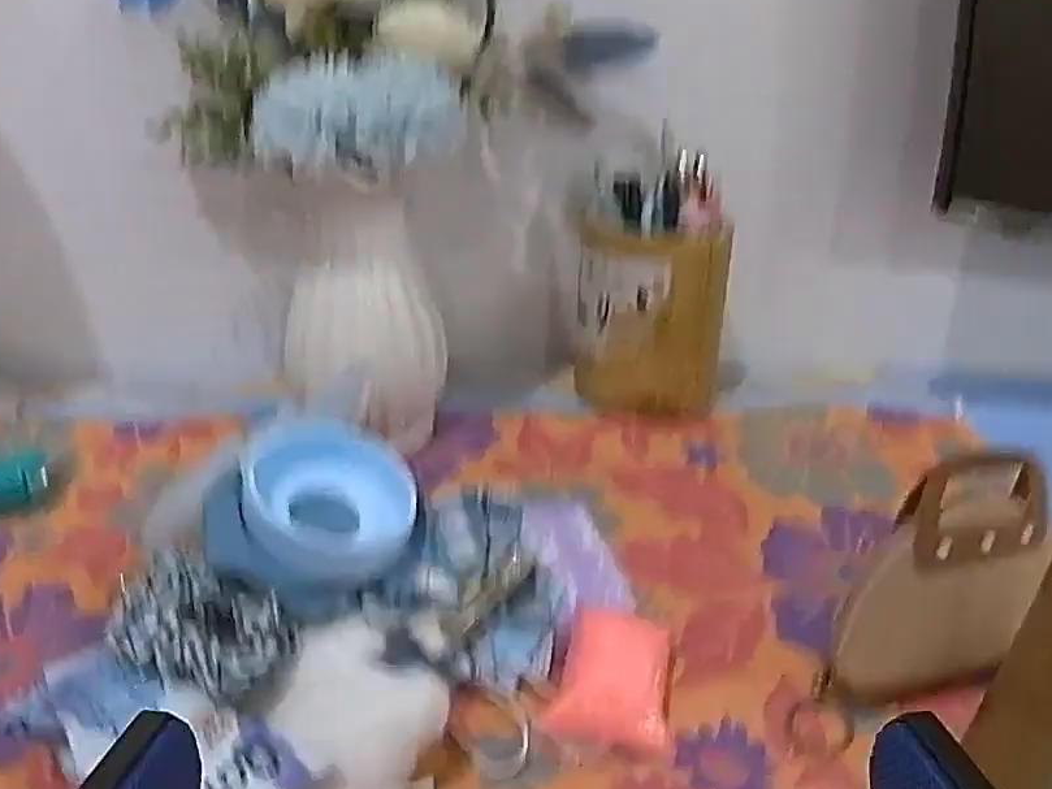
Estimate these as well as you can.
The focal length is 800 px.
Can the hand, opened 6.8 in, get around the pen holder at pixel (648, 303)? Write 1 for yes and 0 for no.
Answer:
1
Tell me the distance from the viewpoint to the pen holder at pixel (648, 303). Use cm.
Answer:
Around 45.7 cm.
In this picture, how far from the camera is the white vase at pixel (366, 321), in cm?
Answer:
40.9 cm from the camera.
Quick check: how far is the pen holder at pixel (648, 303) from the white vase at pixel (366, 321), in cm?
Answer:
Close to 16.4 cm.
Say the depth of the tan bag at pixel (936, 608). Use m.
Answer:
Around 0.290 m.
